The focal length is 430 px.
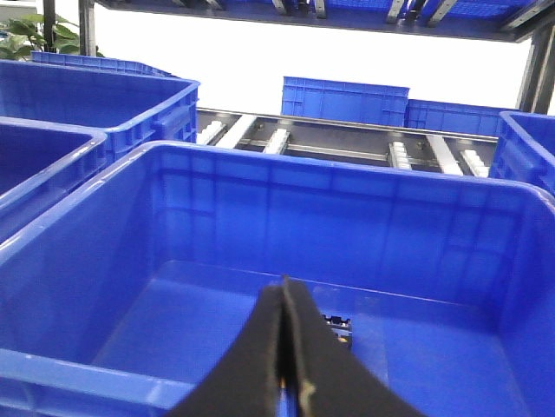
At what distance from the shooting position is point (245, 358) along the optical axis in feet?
0.256

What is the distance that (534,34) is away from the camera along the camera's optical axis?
1762 millimetres

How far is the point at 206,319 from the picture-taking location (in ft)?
1.534

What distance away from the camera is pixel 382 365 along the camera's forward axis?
1.407ft

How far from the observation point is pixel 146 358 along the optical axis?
41.9cm

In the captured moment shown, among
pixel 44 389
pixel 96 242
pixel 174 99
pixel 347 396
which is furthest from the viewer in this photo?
pixel 174 99

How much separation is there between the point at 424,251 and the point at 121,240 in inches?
12.96

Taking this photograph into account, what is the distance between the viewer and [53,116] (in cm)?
86.1

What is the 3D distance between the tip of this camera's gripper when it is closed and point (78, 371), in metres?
0.145

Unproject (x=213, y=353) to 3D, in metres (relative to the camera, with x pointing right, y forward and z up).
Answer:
(-0.061, 0.431, -0.155)

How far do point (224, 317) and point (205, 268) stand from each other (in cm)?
8.8

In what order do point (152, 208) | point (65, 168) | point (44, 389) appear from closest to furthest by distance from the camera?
point (44, 389) → point (65, 168) → point (152, 208)

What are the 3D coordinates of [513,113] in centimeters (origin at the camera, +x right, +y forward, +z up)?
(40.2, 72.5, 14.3)

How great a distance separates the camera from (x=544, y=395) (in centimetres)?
36.4

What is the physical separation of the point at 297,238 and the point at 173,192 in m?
0.157

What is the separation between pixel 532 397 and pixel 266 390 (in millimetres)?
416

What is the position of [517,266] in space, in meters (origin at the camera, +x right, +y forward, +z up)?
(0.251, 0.446, -0.070)

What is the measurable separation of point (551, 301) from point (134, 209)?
404 millimetres

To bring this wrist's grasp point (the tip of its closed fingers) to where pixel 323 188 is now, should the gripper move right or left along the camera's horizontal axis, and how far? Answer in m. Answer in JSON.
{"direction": "right", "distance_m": 0.050}

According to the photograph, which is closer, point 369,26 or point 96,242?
point 96,242

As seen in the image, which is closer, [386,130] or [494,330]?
[494,330]

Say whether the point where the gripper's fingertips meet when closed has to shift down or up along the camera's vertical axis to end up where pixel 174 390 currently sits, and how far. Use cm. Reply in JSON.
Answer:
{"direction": "down", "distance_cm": 5.7}

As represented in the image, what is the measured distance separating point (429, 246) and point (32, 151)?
479 mm

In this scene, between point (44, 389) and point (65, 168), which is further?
point (65, 168)

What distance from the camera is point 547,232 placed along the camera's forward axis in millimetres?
397

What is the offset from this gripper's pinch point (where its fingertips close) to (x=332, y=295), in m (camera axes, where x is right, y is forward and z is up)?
(0.066, 0.393, -0.084)

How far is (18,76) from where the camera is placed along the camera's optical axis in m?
0.840
